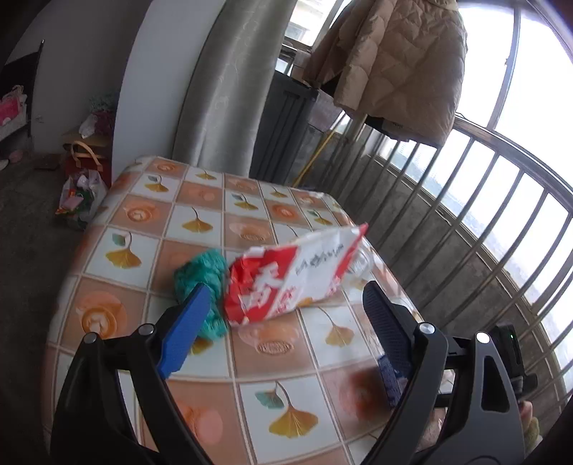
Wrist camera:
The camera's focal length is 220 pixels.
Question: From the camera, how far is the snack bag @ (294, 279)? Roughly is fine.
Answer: 21 centimeters

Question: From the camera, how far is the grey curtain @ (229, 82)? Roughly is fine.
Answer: 67 centimeters

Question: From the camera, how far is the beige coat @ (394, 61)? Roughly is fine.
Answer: 63 centimeters

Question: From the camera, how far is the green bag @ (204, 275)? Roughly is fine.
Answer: 22 centimeters

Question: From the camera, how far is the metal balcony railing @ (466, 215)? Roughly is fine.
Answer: 74 centimeters

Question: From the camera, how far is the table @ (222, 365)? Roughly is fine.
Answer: 19 centimeters

